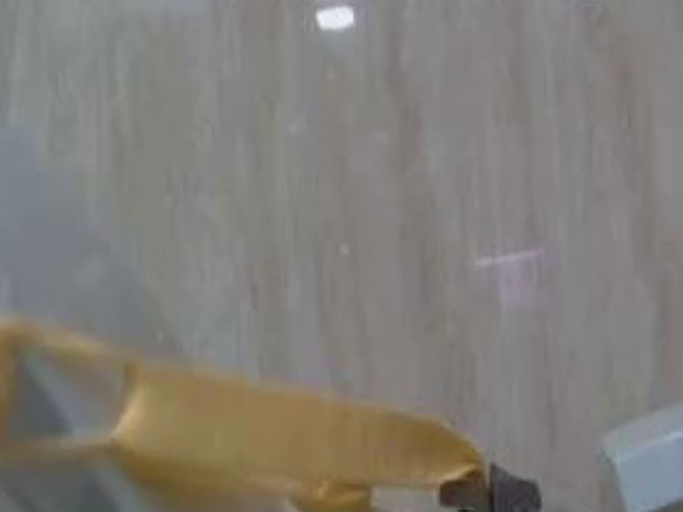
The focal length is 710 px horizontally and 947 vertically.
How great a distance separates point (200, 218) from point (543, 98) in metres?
0.313

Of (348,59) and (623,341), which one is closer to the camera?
(623,341)

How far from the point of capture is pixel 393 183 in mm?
622

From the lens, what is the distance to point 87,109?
68.8cm

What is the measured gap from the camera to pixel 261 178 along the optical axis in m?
0.648

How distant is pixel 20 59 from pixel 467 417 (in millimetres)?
473

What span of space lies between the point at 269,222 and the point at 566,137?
26.7 cm

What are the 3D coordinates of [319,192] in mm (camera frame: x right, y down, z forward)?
(-15, -43, 637)

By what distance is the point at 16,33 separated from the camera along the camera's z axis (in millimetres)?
705

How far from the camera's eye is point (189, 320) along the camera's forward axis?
0.655 meters

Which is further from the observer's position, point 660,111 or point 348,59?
point 348,59

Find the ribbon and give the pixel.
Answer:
[243, 441]

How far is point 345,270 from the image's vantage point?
0.628 meters

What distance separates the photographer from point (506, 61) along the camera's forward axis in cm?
60.7

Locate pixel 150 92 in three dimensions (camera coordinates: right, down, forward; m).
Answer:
(-0.165, -0.110, 0.675)

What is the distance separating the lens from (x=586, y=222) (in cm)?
58.4

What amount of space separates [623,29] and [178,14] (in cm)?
39.7
